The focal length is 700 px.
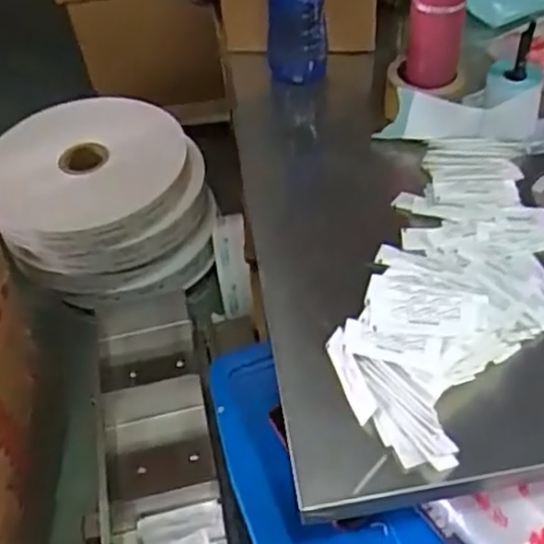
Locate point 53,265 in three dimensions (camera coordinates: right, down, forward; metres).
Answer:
(-0.406, -0.012, 1.334)

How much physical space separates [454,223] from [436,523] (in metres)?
0.328

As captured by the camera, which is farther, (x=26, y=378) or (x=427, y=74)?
(x=26, y=378)

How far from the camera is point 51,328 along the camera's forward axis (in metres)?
1.538

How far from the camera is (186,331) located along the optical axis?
1.100 meters

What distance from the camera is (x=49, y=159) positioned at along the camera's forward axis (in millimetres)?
1357

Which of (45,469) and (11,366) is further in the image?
(45,469)

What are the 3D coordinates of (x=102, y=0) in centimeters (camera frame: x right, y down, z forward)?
(-37.9, -60.9, 158.3)

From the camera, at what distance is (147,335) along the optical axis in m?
1.106

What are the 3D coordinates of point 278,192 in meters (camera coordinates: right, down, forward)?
(0.009, -0.110, 0.970)

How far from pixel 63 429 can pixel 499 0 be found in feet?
3.530

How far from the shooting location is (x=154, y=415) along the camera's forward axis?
99.4 centimetres

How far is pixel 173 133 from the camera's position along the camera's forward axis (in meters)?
1.437

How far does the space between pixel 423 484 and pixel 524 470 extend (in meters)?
0.090

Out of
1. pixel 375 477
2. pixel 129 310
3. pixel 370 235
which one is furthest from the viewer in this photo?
pixel 129 310

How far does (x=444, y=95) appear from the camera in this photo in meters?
0.886

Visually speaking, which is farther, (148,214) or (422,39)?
(148,214)

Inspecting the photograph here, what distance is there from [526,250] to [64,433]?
0.959m

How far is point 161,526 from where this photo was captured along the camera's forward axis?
2.842 ft

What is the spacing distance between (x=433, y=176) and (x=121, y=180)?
72.5cm

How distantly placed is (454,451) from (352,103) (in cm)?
67.9

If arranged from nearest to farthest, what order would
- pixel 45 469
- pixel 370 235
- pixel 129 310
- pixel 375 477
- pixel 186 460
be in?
pixel 375 477, pixel 370 235, pixel 186 460, pixel 129 310, pixel 45 469

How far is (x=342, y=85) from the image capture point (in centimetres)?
109.7
